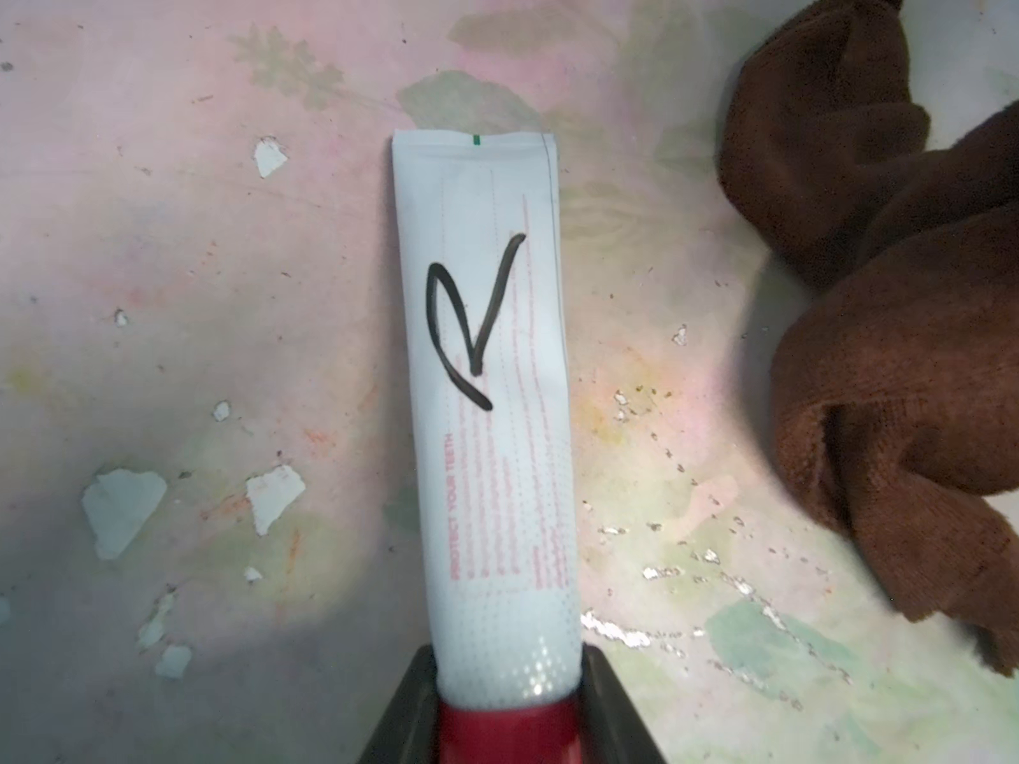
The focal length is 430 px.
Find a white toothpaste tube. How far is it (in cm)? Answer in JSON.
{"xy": [476, 186], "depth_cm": 12.8}
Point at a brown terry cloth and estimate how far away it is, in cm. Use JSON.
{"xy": [968, 245], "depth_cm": 10.3}
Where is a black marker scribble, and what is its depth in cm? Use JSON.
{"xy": [437, 274], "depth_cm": 11.6}
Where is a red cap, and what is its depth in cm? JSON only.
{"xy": [527, 736], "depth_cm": 7.8}
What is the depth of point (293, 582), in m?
0.108
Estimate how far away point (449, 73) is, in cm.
14.2
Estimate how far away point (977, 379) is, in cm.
10.1
